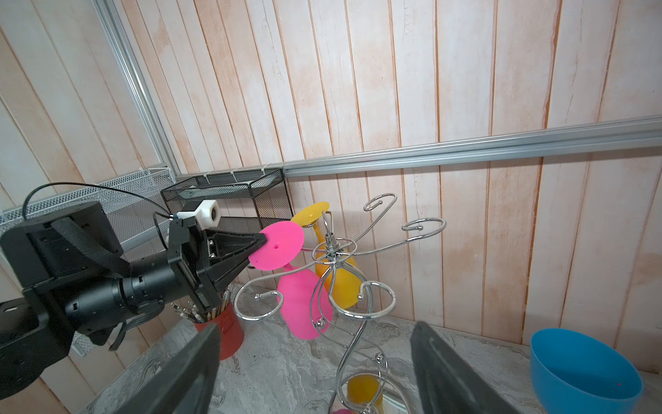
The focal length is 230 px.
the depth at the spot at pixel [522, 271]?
42.5 cm
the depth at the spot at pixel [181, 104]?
66.5 cm
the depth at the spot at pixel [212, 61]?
57.2 cm
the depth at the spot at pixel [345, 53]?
43.7 cm
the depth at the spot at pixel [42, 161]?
53.8 cm
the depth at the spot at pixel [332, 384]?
46.0 cm
